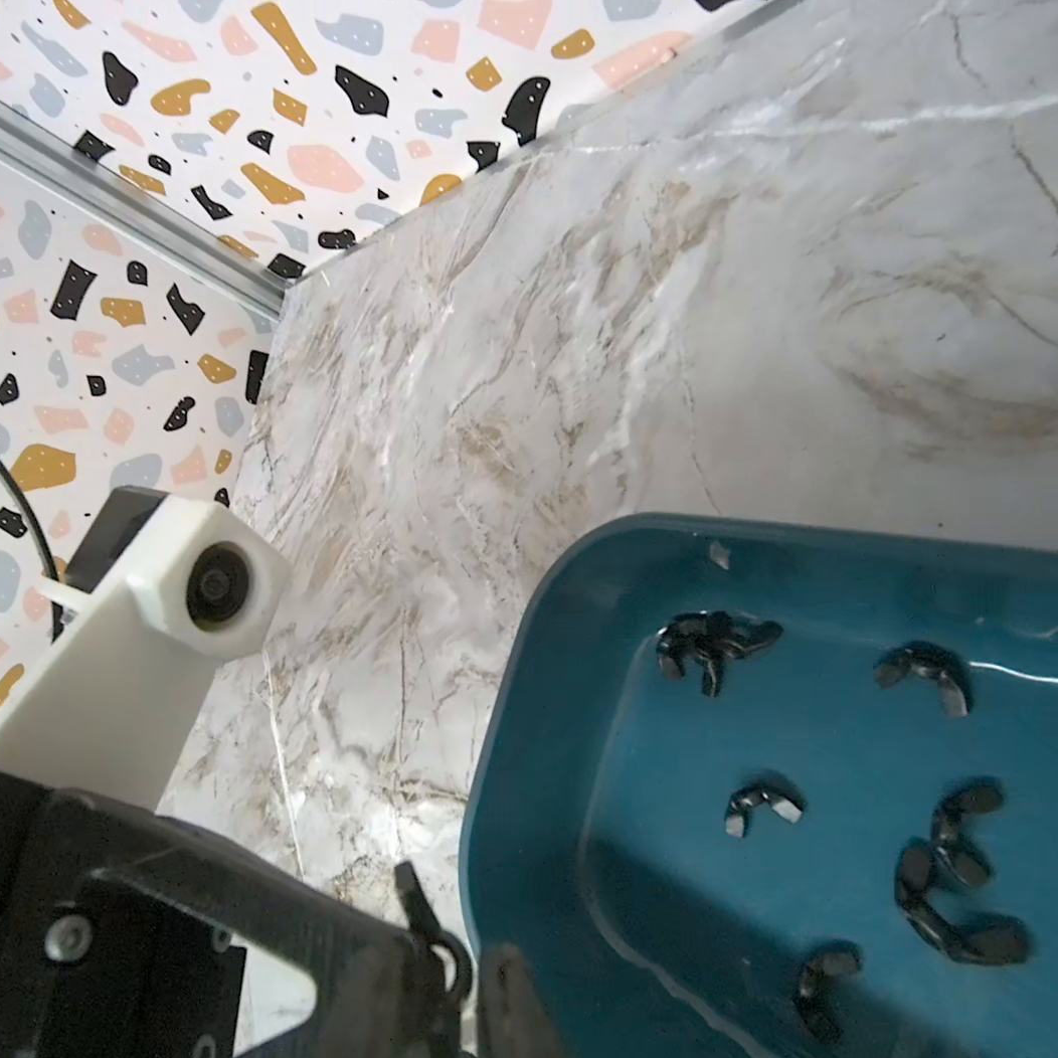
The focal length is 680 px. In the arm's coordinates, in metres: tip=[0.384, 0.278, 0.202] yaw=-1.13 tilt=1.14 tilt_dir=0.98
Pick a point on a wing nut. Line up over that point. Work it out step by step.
Wing nut: at (446, 1042)
Going straight down, the gripper lands at: (888, 959)
Error right in the image ≈ -0.002 m
Error up in the image ≈ -0.007 m
Image right, in the arm's axes = (cos(yaw), sin(yaw)) = (cos(-1.13), sin(-1.13)) = (0.427, -0.904)
Image up, in the arm's axes = (-sin(yaw), cos(yaw)) = (0.904, 0.427)
Move = error right * image right + error up * image up = -0.002 * (0.427, -0.904) + (-0.007) * (0.904, 0.427) = (-0.007, -0.001) m
Goal = tip + move = (0.384, 0.278) + (-0.007, -0.001) = (0.377, 0.277) m
Length of the move = sqrt((-0.007)^2 + (-0.001)^2) = 0.007 m
Lined up before moving (within 0.02 m)? 0.007 < 0.02, so yes
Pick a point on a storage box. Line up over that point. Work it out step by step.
Storage box: at (493, 794)
Going straight down, the gripper lands at: (888, 959)
Error right in the image ≈ -0.104 m
Error up in the image ≈ 0.050 m
Image right, in the arm's axes = (cos(yaw), sin(yaw)) = (cos(-1.13), sin(-1.13)) = (0.427, -0.904)
Image up, in the arm's axes = (-sin(yaw), cos(yaw)) = (0.904, 0.427)
Move = error right * image right + error up * image up = -0.104 * (0.427, -0.904) + 0.050 * (0.904, 0.427) = (0.001, 0.115) m
Goal = tip + move = (0.384, 0.278) + (0.001, 0.115) = (0.385, 0.393) m
Length of the move = sqrt(0.001^2 + 0.115^2) = 0.115 m
Lined up before moving (within 0.02 m)? 0.115 >= 0.02, so no
